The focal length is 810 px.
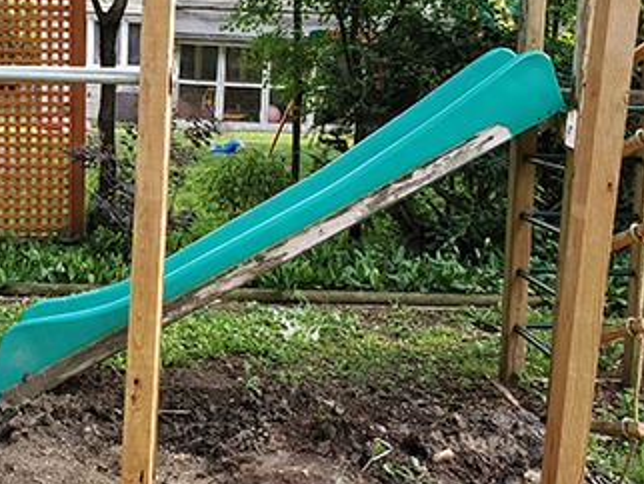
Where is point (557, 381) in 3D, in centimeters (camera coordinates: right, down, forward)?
(59, 35, 223)

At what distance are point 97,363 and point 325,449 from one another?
939mm

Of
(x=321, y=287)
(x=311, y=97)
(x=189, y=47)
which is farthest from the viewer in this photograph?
(x=189, y=47)

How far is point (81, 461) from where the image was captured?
2.78m

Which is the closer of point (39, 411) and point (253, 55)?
point (39, 411)

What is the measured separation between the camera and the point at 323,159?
673cm

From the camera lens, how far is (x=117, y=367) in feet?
11.8

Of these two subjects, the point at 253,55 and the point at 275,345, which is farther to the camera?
the point at 253,55

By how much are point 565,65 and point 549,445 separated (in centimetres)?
432

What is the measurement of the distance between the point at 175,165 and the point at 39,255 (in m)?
1.09

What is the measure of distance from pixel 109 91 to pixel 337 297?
265cm

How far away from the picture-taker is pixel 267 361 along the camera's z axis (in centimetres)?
389

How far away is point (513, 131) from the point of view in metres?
2.96

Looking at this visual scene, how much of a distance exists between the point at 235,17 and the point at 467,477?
4.62 meters

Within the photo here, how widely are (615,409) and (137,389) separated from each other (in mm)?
2345

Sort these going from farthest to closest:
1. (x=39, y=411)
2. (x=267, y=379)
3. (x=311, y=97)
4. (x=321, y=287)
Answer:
(x=311, y=97)
(x=321, y=287)
(x=267, y=379)
(x=39, y=411)

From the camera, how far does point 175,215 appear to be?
5.21 m

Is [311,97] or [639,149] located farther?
[311,97]

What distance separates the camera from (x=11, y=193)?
5789mm

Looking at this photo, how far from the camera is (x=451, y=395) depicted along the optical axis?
3.61 metres

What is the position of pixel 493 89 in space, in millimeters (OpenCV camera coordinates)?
(584, -535, 2890)

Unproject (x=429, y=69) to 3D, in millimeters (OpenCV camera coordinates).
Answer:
(738, -1219, 5775)

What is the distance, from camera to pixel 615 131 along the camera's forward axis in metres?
2.05
